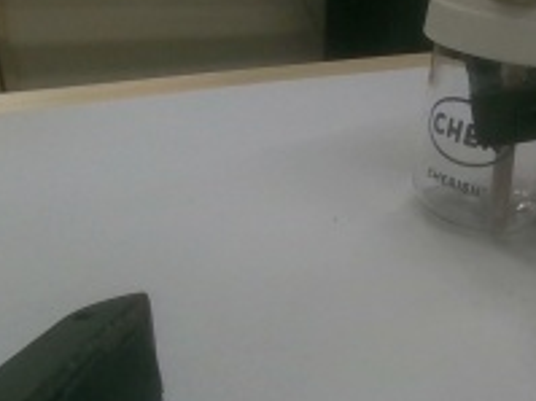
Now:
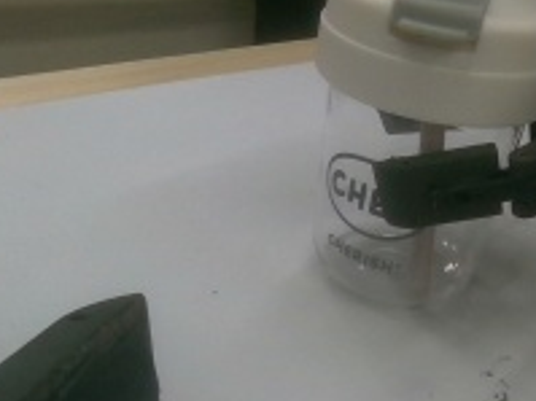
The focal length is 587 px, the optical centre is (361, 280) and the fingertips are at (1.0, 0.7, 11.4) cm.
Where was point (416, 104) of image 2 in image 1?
[505, 49]
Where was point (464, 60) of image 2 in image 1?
out of view
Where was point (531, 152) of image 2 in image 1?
out of view
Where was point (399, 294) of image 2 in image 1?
[483, 221]
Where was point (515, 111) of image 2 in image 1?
out of view
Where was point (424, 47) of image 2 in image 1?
[512, 6]
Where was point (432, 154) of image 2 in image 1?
[515, 90]
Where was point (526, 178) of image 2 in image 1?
out of view
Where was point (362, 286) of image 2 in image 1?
[452, 215]
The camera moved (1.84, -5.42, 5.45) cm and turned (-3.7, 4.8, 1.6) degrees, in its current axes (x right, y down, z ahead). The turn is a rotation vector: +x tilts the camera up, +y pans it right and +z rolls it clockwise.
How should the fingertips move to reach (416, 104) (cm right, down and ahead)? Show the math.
Same point in image 1: (505, 49)
Lens distortion: small
With the camera's turn undone = (505, 49) rotated by (3.7, -4.8, -1.6) degrees = (450, 5)
Shift in y = 5 − 104 = -99 px
Pixels from centre = 5 − 280 = -275 px
Depth = (focal length × move down − pixels from centre × move ahead) / shift = (587 × (-5.42) − (-275) × 5.45) / (-99) = (-3181.54 − (-1498.75)) / (-99) = -1682.79 / (-99) = 17.0 cm
Right of the camera = (x − centre x) × depth / focal length = (416 − 361) × 17.0 / 587 = 1.6 cm
Down from the camera = (y − centre y) × depth / focal length = (104 − 280) × 17.0 / 587 = -5.1 cm
From the fingertips = (right, down, depth) − fingertips = (1.6, -5.1, 17.0) − (1.0, 0.7, 11.4) = (0.6, -5.8, 5.6) cm
If I closed now, would that point be between the fingertips? no
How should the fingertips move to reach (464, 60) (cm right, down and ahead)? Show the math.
Same point in image 1: out of view, so can't triangulate
Depth ≈ 16.5 cm
Right of the camera = (x − centre x) × depth / focal length = (464 − 361) × 16.5 / 587 = 2.9 cm
Down from the camera = (y − centre y) × depth / focal length = (60 − 280) × 16.5 / 587 = -6.2 cm
From the fingertips = (right, down, depth) − fingertips = (2.9, -6.2, 16.5) − (1.0, 0.7, 11.4) = (1.9, -6.9, 5.1) cm
If I closed now, would that point be between the fingertips? no
